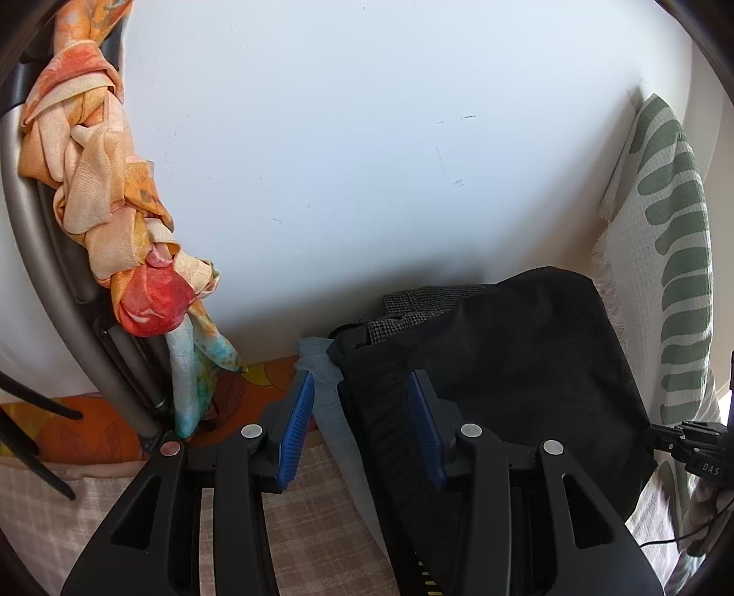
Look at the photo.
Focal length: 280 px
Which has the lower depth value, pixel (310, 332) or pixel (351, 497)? Pixel (351, 497), by the look of it.
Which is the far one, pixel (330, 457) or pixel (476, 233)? It would be pixel (476, 233).
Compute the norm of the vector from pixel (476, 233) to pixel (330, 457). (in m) They're about 0.242 m apart.
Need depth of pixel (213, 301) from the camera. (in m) Maybe 0.190 m.
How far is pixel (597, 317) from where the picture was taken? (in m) 0.170 m from the camera.
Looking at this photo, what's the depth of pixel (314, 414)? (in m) I'd say 0.213 m.
